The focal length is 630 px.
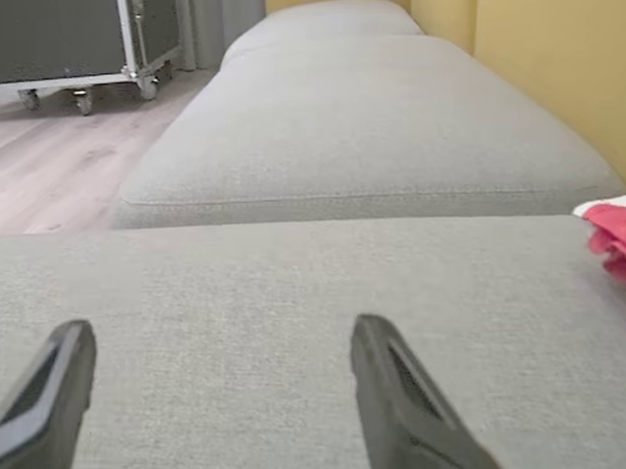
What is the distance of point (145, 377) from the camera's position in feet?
0.935

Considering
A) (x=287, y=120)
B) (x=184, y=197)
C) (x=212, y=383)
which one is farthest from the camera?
(x=287, y=120)

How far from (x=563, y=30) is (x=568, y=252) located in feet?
2.153

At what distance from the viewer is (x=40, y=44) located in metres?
2.607

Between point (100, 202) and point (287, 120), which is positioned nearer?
point (287, 120)

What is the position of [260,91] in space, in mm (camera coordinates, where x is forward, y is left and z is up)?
(1000, 84, 220)

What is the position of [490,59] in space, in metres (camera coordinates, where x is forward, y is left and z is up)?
(1.427, -0.363, 0.362)

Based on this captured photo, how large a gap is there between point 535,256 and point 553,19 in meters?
0.729

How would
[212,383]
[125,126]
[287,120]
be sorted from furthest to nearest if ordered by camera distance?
[125,126], [287,120], [212,383]

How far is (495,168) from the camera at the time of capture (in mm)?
681

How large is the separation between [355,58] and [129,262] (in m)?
0.927

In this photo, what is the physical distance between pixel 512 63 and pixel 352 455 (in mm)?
1132

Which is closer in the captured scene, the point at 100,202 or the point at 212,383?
the point at 212,383

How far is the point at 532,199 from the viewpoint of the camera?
66.1cm

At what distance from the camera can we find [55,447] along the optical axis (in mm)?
79

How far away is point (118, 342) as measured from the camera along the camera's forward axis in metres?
0.311

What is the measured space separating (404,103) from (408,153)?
0.613 feet

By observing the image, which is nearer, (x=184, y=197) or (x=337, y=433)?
(x=337, y=433)

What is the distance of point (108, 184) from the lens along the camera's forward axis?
183.1 cm

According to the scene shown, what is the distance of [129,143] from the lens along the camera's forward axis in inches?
88.25

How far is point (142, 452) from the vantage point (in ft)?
0.793

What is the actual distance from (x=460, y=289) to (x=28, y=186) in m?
1.764

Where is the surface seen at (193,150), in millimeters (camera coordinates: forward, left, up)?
(754, 144, 100)
